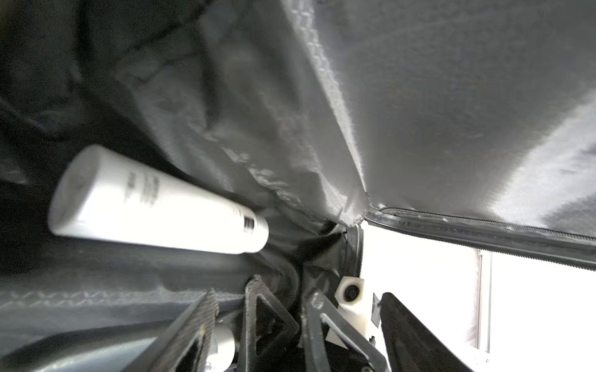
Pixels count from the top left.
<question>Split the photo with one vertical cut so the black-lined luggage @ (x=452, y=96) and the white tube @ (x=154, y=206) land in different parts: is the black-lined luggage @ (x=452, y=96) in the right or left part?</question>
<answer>right</answer>
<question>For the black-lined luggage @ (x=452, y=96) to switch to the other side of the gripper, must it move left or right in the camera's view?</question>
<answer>left</answer>
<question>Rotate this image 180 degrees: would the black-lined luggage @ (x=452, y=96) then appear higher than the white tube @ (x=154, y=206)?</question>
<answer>no</answer>
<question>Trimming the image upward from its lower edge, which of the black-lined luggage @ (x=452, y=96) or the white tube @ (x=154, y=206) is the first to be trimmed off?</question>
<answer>the white tube</answer>
